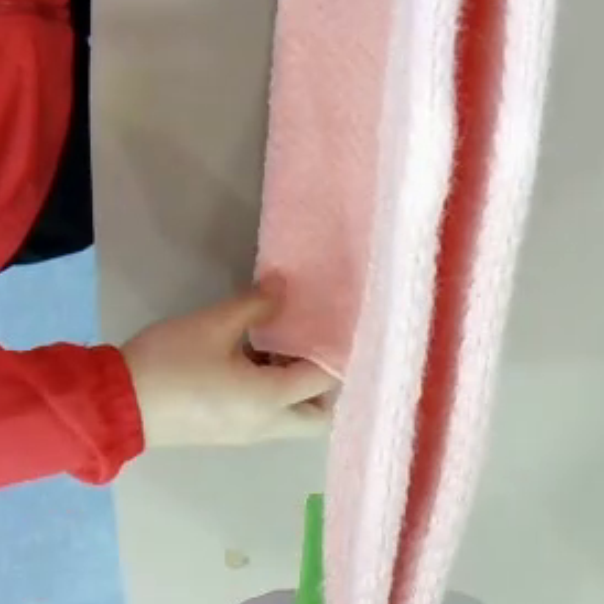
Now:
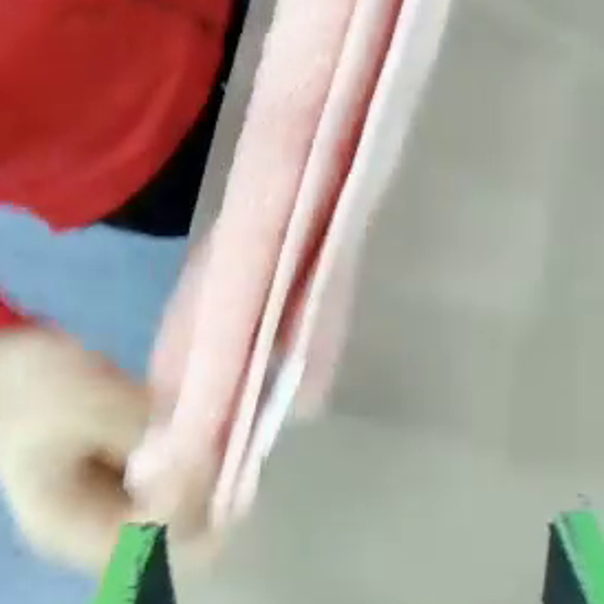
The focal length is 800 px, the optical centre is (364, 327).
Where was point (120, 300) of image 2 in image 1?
[78, 275]
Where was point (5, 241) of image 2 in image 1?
out of view
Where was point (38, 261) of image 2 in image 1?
out of view
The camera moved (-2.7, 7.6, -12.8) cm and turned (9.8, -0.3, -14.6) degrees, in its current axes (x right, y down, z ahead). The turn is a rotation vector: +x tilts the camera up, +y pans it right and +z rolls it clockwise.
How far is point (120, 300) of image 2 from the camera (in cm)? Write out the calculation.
Same point in image 1: (78, 275)
Lens distortion: too large to triangulate
Depth by eye ≈ 171.1 cm
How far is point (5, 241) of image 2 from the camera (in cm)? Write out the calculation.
Same point in image 1: out of view, so can't triangulate
Depth by eye ≈ 181.1 cm
